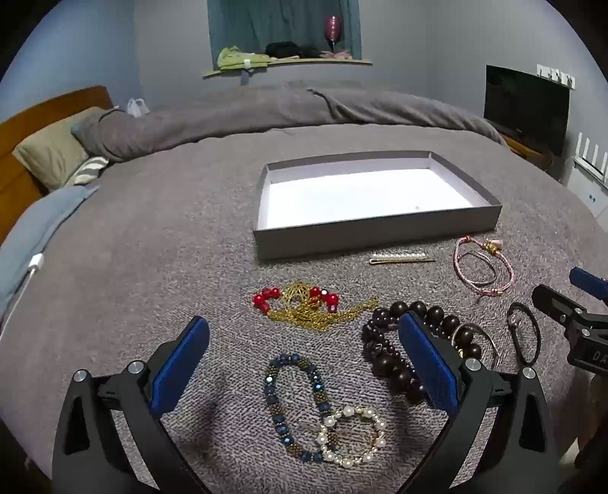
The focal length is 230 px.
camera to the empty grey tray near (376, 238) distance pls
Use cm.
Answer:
The depth is 21.6 centimetres.
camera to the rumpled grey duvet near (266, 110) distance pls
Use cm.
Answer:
The depth is 66.6 centimetres.
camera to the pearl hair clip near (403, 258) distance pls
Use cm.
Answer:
The depth is 20.6 centimetres.
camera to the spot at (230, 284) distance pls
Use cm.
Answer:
The depth is 21.0 centimetres.
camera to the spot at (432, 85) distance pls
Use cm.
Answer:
The depth is 174.0 centimetres.
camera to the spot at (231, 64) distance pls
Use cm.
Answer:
The depth is 154.2 centimetres.
